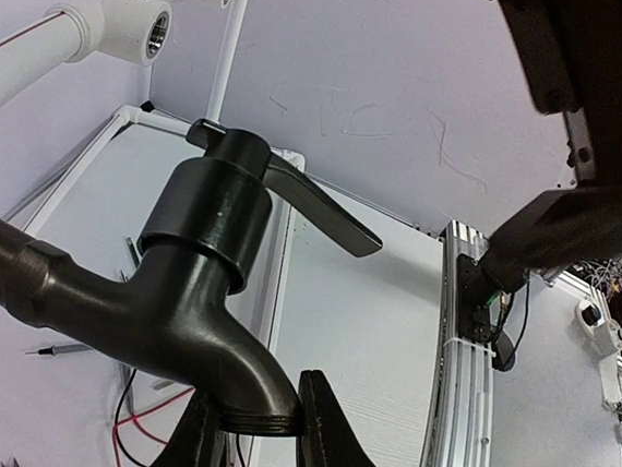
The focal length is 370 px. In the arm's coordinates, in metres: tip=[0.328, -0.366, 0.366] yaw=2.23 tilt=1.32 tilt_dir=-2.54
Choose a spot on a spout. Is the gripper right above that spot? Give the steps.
Spout: at (247, 374)
Spot straight below the gripper: (267, 390)
Offset right in the picture ~ -0.009 m
Offset up in the picture ~ -0.005 m, ignoring height (the point only appears above the landing spot because of the viewpoint)
Picture right, in the arm's axes = (cos(yaw), sin(yaw)) = (cos(2.23), sin(2.23)) = (-0.612, 0.790)
Picture up, in the arm's axes = (-sin(yaw), cos(yaw)) = (-0.790, -0.612)
Move = offset right * picture right + offset up * picture up = -0.009 * (-0.612, 0.790) + (-0.005) * (-0.790, -0.612) = (0.009, -0.004) m
New position = tip + move = (0.328, -0.366) + (0.009, -0.004) = (0.337, -0.370) m
Length of the move = sqrt(0.009**2 + (-0.004)**2) = 0.010 m
Lined up (within 0.02 m)? 0.010 < 0.02, so yes
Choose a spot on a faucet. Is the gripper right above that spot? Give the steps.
Faucet: at (181, 272)
Spot straight below the gripper: (267, 390)
Offset right in the picture ~ -0.027 m
Offset up in the picture ~ 0.011 m
Picture right, in the arm's axes = (cos(yaw), sin(yaw)) = (cos(2.23), sin(2.23)) = (-0.612, 0.790)
Picture up, in the arm's axes = (-sin(yaw), cos(yaw)) = (-0.790, -0.612)
Move = offset right * picture right + offset up * picture up = -0.027 * (-0.612, 0.790) + 0.011 * (-0.790, -0.612) = (0.008, -0.028) m
New position = tip + move = (0.328, -0.366) + (0.008, -0.028) = (0.336, -0.394) m
Length of the move = sqrt(0.008**2 + (-0.028)**2) = 0.029 m
Lined up (within 0.02 m)? 0.029 >= 0.02, so no
